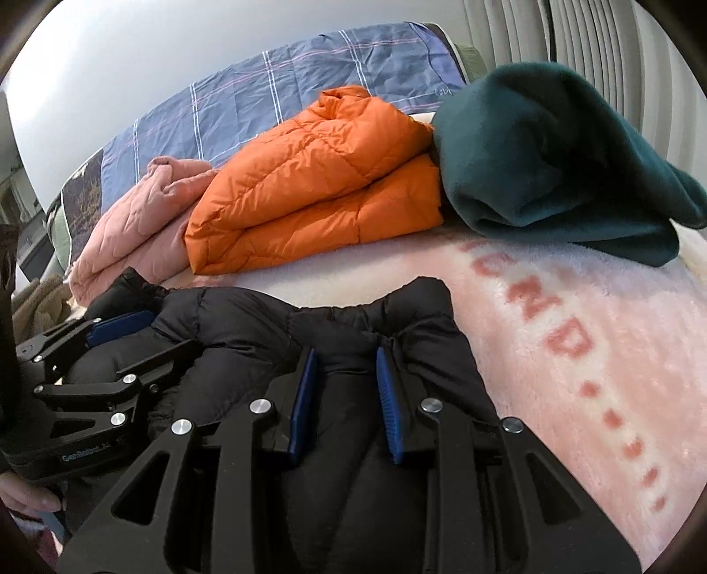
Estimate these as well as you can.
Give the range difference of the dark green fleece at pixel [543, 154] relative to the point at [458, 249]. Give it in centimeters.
roughly -6.8 centimeters
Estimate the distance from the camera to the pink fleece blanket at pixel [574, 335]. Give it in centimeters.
roughly 10.4 centimeters
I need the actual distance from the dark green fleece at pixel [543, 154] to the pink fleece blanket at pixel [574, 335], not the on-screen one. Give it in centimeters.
roughly 10.3 centimeters
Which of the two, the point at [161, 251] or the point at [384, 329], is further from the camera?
the point at [161, 251]
